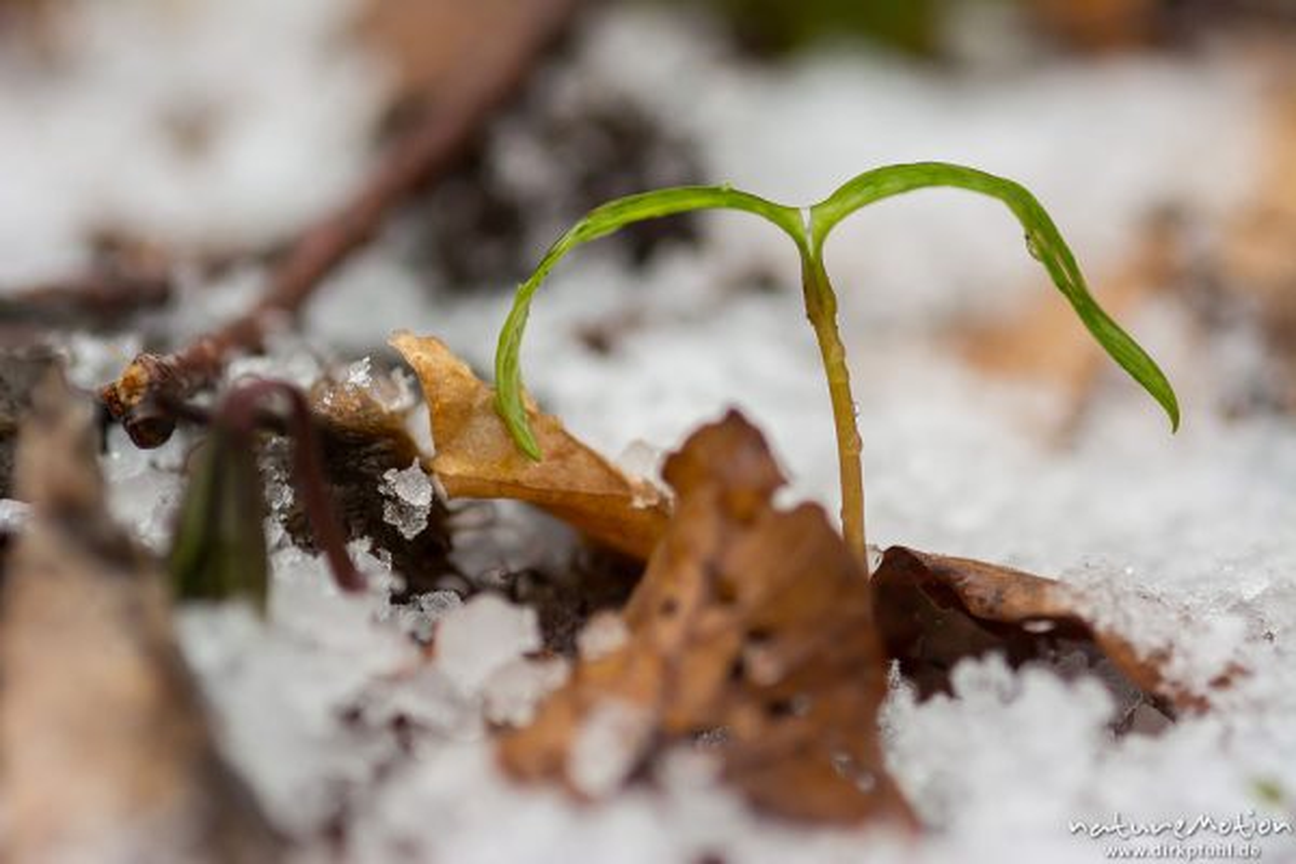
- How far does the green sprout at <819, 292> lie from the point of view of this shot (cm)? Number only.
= 12.7
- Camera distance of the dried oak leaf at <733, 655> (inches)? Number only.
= 4.6
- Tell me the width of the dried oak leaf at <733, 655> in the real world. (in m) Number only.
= 0.020
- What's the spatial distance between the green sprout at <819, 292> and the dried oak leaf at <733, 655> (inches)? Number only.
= 1.0
